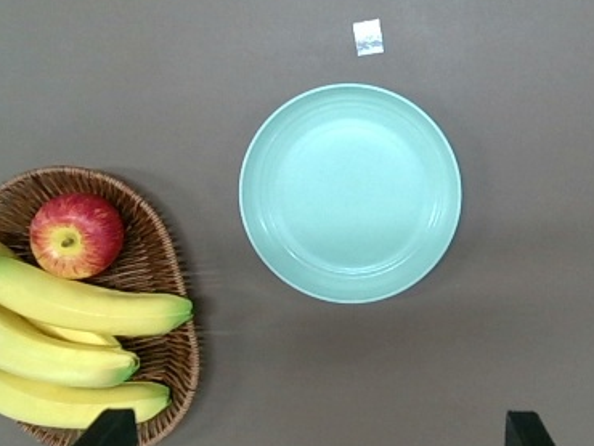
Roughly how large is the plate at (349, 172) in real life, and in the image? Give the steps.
Real size ≈ 19.7 cm
Edge pixels: (240, 193), (459, 193)
Apparent size = 459 − 240 = 219 px
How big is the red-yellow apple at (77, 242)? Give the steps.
Real size ≈ 7.3 cm
Edge pixels: (77, 193), (77, 278)
Apparent size = 278 − 193 = 85 px
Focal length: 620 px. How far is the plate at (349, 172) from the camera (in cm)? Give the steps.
Distance = focal length × real size / apparent size = 620 × 19.7 / 219 = 55.8 cm
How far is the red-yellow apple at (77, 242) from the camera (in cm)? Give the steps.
Distance = focal length × real size / apparent size = 620 × 7.3 / 85 = 53.2 cm
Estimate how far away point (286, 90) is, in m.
0.571
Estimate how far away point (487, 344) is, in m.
0.592
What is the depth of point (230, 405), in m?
0.612
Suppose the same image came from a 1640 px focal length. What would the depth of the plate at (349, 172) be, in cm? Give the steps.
Distance = focal length × real size / apparent size = 1640 × 19.7 / 219 = 147.5 cm
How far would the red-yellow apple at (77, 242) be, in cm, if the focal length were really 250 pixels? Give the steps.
Distance = focal length × real size / apparent size = 250 × 7.3 / 85 = 21.5 cm
